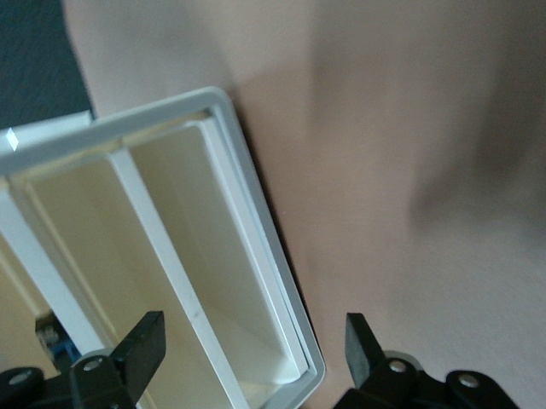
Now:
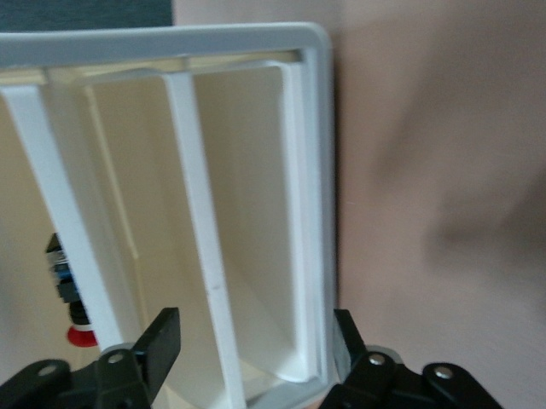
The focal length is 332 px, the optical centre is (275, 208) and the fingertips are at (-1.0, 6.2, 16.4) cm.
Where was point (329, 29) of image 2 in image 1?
[225, 87]
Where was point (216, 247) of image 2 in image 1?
[187, 280]
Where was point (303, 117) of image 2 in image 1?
[225, 157]
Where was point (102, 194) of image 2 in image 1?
[77, 267]
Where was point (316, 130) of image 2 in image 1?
[239, 165]
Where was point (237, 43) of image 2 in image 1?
[158, 116]
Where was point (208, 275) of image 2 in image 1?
[186, 307]
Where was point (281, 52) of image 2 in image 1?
[194, 113]
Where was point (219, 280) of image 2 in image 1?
[198, 308]
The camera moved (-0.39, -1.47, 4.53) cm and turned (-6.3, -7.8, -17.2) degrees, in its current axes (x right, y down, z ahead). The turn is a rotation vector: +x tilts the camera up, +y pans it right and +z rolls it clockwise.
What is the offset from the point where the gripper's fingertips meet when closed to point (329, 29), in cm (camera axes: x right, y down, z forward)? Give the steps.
In image 1: (225, 87)
Lens distortion: small, but the point shifts too little to triangulate reliably
Depth by eye: about 20.1 cm
Right of the camera: about 3.3 cm
Down from the camera: about -11.0 cm
From the fingertips = (right, down, depth) - fingertips = (3.3, -11.0, 20.1) - (-1.0, 6.2, 16.4) = (4.3, -17.2, 3.7) cm
Is that point where the fingertips would close? no
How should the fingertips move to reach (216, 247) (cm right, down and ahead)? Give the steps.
In image 1: (187, 280)
Lens distortion: small
Without the rotation = (187, 280) rotated by (6.3, 7.8, 17.2) degrees = (223, 220)
Shift in y = 220 - 247 = -27 px
Pixels from centre = 220 - 208 = 12 px
Depth = (focal length * move down - pixels from centre * move ahead) / shift = (332 * (-1.47) - 12 * 4.53) / (-27) = (-488.04 - 54.36) / (-27) = -542.4 / (-27) = 20.1 cm
Right of the camera = (x - centre x) * depth / focal length = (216 - 275) * 20.1 / 332 = -3.6 cm
Down from the camera = (y - centre y) * depth / focal length = (247 - 208) * 20.1 / 332 = 2.4 cm
From the fingertips = (right, down, depth) - fingertips = (-3.6, 2.4, 20.1) - (-1.0, 6.2, 16.4) = (-2.6, -3.8, 3.7) cm
Is that point where the fingertips would close? no
